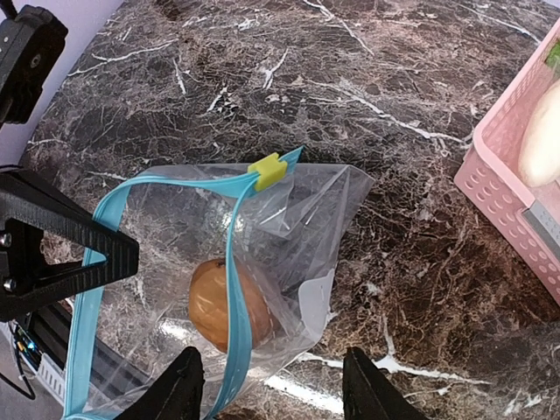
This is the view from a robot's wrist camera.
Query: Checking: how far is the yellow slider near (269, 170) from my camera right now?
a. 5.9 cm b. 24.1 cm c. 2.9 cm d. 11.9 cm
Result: d.
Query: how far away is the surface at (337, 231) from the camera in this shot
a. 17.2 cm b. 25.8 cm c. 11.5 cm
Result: b.
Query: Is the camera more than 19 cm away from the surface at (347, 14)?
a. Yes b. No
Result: a.
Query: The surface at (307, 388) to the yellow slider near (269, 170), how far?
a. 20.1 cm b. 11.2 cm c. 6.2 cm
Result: a.
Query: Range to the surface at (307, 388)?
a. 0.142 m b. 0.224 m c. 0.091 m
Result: b.
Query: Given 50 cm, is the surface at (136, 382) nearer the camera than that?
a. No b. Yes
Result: b.
